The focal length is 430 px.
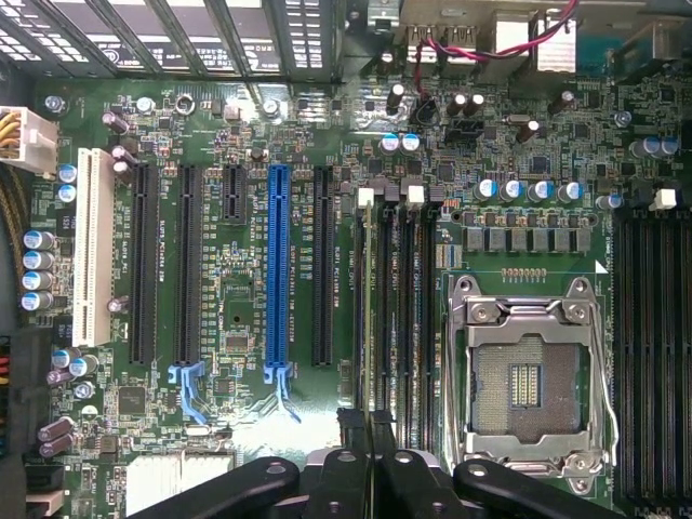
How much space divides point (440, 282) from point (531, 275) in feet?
0.144

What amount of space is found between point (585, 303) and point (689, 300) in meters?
0.052

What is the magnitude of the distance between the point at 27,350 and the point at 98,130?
10.2 centimetres

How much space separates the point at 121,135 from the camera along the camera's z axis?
196 millimetres

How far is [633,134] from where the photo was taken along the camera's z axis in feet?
0.676

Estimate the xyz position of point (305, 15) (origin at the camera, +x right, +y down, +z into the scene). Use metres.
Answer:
(-0.014, -0.089, 0.150)

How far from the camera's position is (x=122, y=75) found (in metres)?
0.196

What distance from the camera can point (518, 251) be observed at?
0.660 feet

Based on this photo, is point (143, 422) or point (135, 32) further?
point (143, 422)

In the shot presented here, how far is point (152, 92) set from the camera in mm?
198

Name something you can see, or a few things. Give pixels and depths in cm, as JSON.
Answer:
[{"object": "white latches", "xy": [413, 195], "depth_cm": 18.2}, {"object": "empty processor socket", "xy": [523, 378], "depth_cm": 19.7}]

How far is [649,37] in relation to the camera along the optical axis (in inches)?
7.27

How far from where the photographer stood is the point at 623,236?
20.2 centimetres

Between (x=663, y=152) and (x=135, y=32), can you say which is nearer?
(x=135, y=32)

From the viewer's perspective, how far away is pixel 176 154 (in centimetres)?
19.7

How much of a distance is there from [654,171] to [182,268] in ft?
0.759

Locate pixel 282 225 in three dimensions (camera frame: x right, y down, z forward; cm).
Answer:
(-2.8, -1.8, 19.4)
